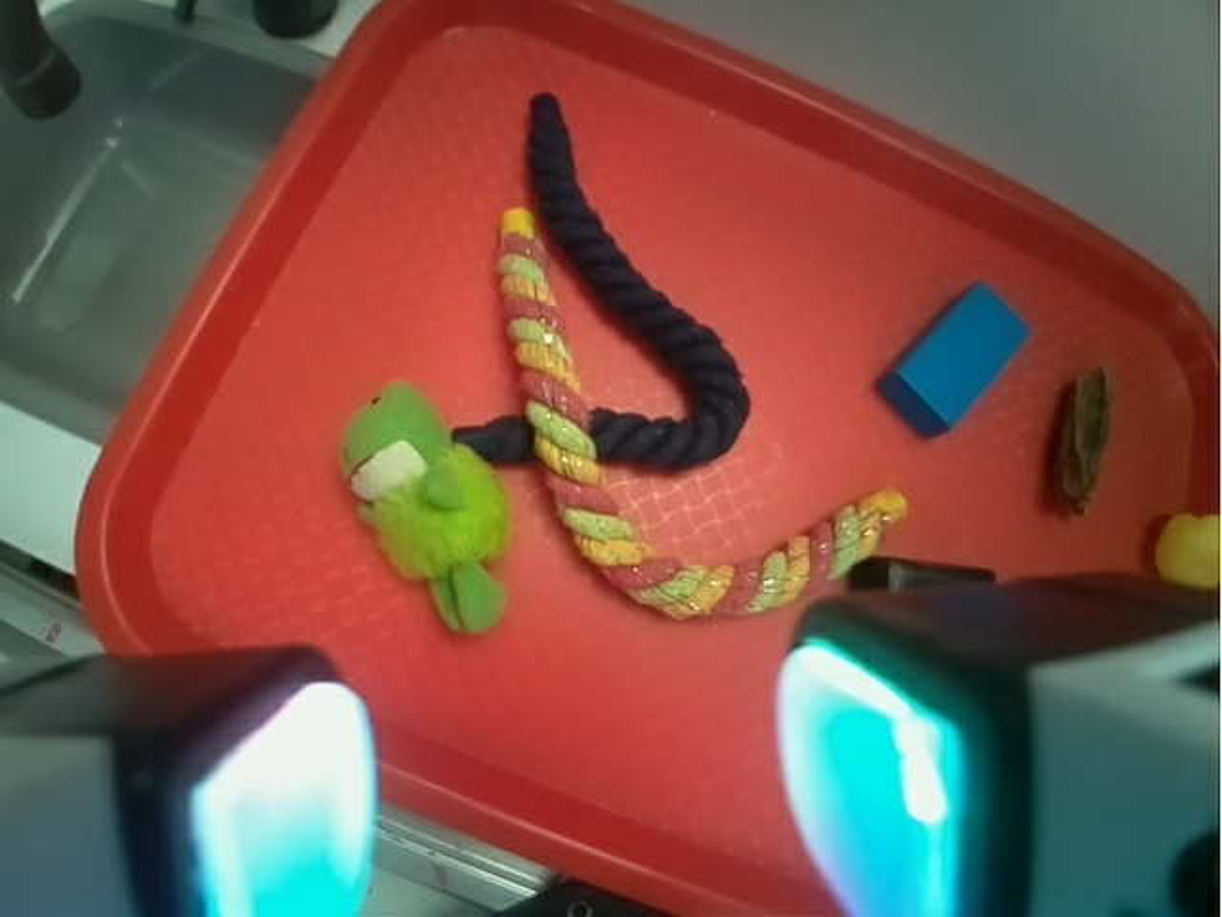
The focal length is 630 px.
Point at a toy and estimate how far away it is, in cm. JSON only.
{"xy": [974, 342], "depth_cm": 22.2}
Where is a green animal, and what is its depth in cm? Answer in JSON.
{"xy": [434, 505], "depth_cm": 17.2}
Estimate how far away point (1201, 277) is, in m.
0.251
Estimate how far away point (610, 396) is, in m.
0.211
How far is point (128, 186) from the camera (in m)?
0.242
